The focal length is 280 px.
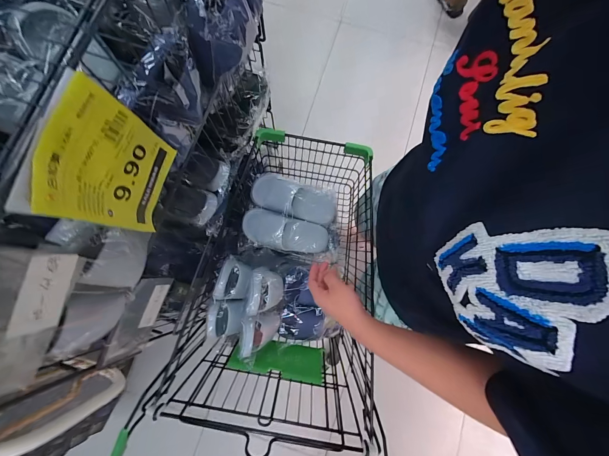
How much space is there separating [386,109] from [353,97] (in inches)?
10.82

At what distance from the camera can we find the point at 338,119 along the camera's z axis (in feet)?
6.97

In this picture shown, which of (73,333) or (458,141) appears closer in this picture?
(458,141)

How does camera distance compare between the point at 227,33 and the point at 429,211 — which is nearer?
the point at 429,211

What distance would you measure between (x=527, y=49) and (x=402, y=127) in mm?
2129

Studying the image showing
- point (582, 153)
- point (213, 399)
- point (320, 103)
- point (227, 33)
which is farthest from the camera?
point (320, 103)

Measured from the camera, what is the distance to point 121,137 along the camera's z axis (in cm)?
33.0

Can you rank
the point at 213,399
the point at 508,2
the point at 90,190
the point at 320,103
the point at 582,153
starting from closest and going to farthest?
the point at 582,153 → the point at 508,2 → the point at 90,190 → the point at 213,399 → the point at 320,103

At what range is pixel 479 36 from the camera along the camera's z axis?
0.25 m

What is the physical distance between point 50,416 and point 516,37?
24.89 inches

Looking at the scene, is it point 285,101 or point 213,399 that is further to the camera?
point 285,101

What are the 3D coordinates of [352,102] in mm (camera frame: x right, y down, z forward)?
(359, -945, 2069)

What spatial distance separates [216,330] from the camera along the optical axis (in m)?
0.75

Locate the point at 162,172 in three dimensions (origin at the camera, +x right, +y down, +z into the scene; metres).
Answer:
(-0.227, -0.088, 0.440)

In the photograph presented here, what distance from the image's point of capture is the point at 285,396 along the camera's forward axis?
2.192ft

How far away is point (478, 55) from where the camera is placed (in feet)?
0.83

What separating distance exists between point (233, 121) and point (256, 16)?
0.831 feet

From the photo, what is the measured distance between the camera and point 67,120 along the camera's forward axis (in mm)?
268

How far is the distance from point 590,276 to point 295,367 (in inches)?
28.52

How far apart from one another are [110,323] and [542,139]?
58.0 cm

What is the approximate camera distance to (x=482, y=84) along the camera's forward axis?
0.25 m

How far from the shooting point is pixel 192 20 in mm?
423

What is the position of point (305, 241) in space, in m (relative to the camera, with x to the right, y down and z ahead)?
(0.002, 0.041, 0.845)
